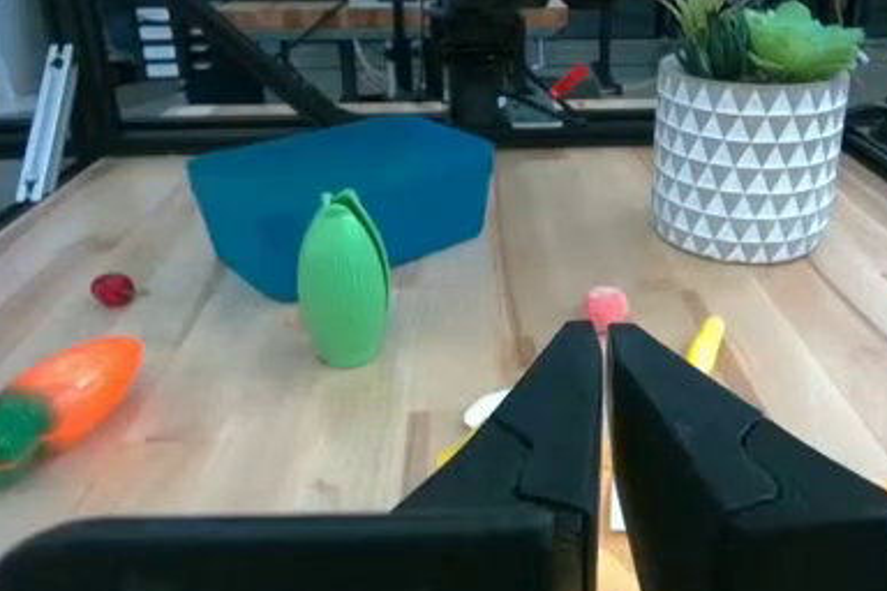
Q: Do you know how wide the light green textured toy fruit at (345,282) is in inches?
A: About 1.8 in
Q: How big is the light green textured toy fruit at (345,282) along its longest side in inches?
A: About 3.6 in
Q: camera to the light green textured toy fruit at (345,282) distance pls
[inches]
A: About 15.0 in
